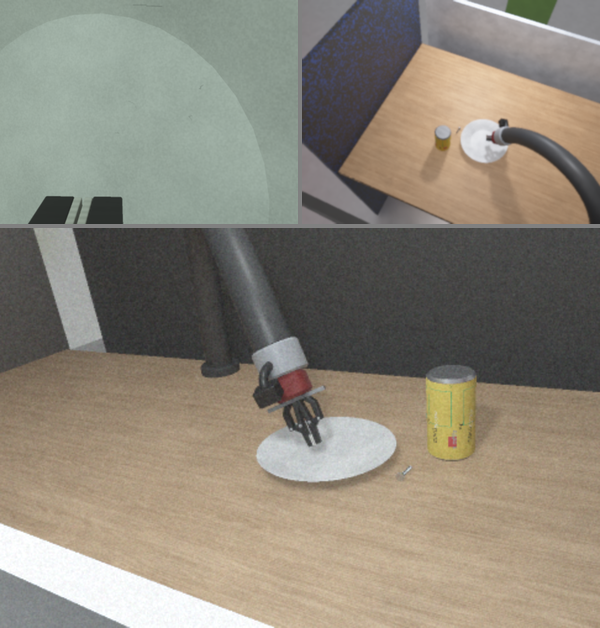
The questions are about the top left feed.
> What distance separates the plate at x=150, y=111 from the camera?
11.1 centimetres
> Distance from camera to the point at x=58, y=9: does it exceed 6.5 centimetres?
Yep
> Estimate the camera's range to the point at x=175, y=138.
10.8 centimetres
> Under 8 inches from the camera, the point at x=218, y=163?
Yep
